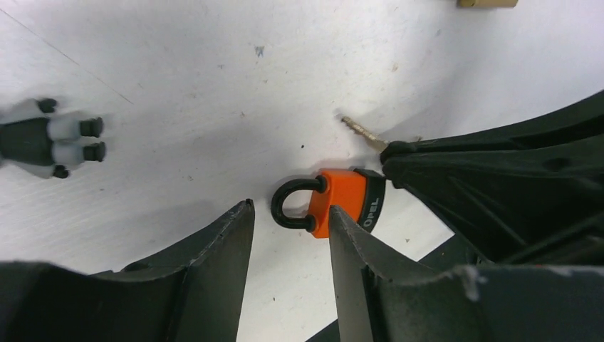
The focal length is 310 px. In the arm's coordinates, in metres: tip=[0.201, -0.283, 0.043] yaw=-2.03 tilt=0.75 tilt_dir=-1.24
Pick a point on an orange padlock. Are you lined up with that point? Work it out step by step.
Orange padlock: at (351, 189)
Where the gripper would land if it went straight down: (262, 188)
Error right in the picture ≈ 0.050 m
Error up in the picture ≈ -0.006 m
Picture right, in the arm's axes = (cos(yaw), sin(yaw)) = (cos(-2.03), sin(-2.03)) = (-0.443, -0.896)
Picture up, in the arm's axes = (-sin(yaw), cos(yaw)) = (0.896, -0.443)
Move = error right × picture right + error up × picture up = 0.050 × (-0.443, -0.896) + (-0.006) × (0.896, -0.443) = (-0.028, -0.042) m
Target = tip + move = (0.201, -0.283) + (-0.028, -0.042) = (0.173, -0.325) m
Length of the move = √((-0.028)² + (-0.042)²) = 0.050 m
Lined up (within 0.02 m)? 0.050 ≥ 0.02, so no
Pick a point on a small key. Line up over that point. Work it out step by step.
Small key: at (374, 142)
Where the gripper would land if it went straight down: (262, 188)
Error right in the picture ≈ 0.079 m
Error up in the picture ≈ 0.016 m
Picture right, in the arm's axes = (cos(yaw), sin(yaw)) = (cos(-2.03), sin(-2.03)) = (-0.443, -0.896)
Picture up, in the arm's axes = (-sin(yaw), cos(yaw)) = (0.896, -0.443)
Move = error right × picture right + error up × picture up = 0.079 × (-0.443, -0.896) + 0.016 × (0.896, -0.443) = (-0.021, -0.078) m
Target = tip + move = (0.201, -0.283) + (-0.021, -0.078) = (0.180, -0.361) m
Length of the move = √((-0.021)² + (-0.078)²) = 0.081 m
Lined up before moving (within 0.02 m)? 0.081 ≥ 0.02, so no
